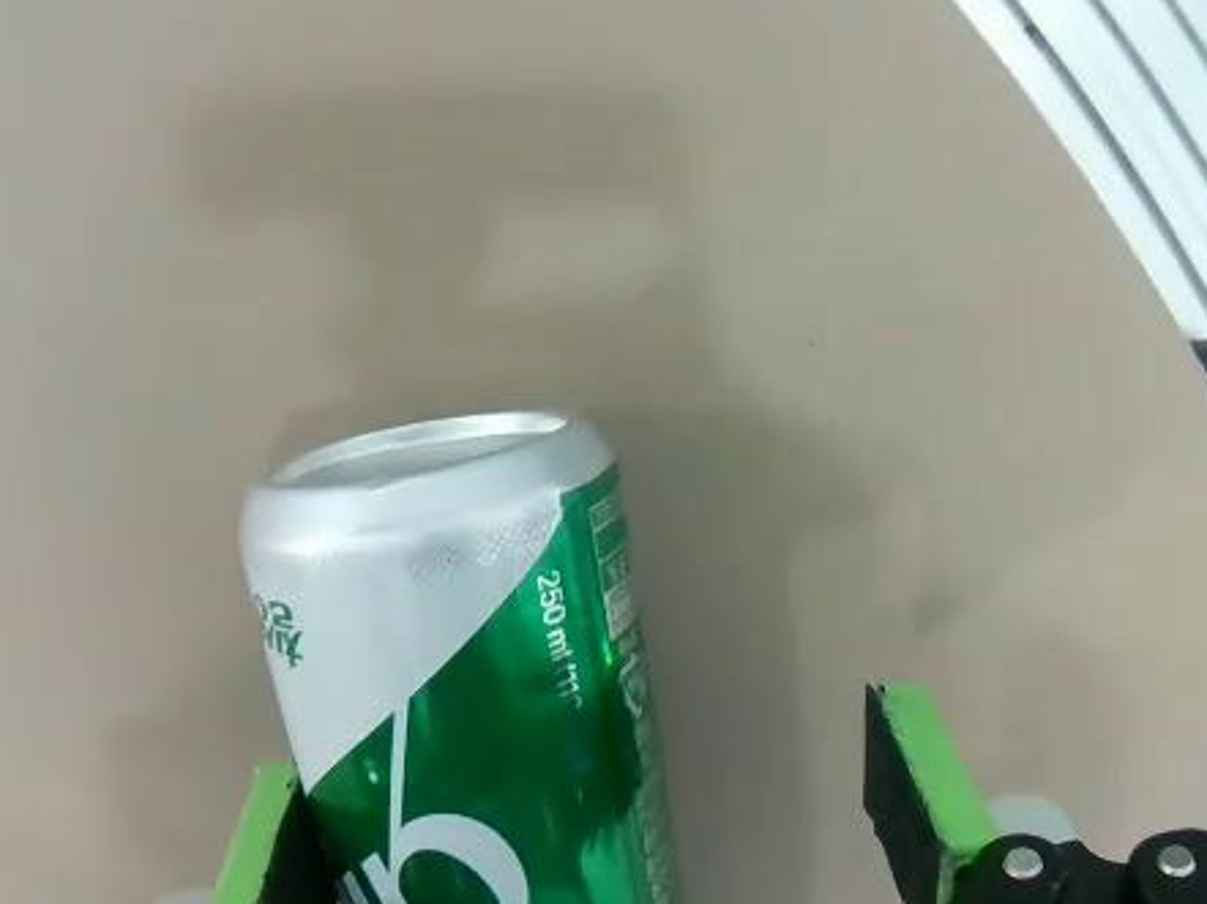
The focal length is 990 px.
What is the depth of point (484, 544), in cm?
11.3
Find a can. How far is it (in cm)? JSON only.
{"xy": [441, 563], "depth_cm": 11.3}
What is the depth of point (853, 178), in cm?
14.3
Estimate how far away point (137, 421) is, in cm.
13.6
